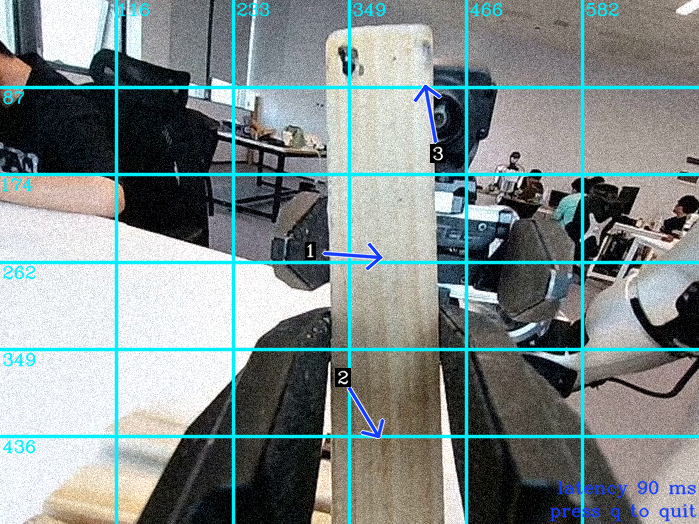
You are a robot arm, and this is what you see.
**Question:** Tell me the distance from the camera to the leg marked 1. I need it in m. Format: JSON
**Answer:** {"value_m": 0.095}

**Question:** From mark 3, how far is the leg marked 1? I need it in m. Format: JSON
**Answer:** {"value_m": 0.045}

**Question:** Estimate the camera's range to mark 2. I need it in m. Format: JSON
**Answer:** {"value_m": 0.090}

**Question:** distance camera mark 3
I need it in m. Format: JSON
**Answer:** {"value_m": 0.098}

